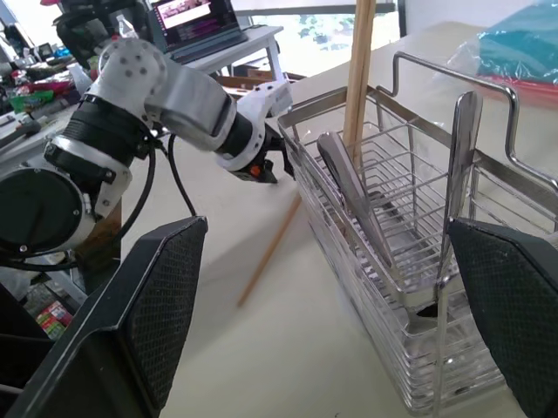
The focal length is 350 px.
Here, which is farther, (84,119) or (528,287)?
(84,119)

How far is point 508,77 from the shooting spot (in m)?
0.476

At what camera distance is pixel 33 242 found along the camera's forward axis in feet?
0.849

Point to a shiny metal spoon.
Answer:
(459, 148)

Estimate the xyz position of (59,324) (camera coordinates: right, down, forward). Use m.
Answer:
(-0.799, 0.432, 1.267)

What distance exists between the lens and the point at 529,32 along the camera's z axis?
18.74 inches

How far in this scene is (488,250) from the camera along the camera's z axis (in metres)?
0.081

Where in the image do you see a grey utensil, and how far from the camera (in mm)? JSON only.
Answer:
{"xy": [348, 186], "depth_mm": 179}

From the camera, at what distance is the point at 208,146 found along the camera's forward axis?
0.346 meters

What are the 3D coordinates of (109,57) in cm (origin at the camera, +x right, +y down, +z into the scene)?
(-13.8, -12.6, 28.6)

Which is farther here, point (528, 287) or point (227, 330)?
point (227, 330)

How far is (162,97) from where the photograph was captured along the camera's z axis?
303 millimetres

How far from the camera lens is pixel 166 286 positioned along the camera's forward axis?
0.234ft

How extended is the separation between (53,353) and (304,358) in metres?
0.256

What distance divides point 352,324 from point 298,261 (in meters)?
0.097

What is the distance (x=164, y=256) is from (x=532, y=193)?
0.157 metres

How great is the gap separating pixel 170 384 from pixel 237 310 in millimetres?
277

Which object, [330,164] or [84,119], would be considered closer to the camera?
[330,164]

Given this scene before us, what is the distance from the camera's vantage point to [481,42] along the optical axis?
1.719ft
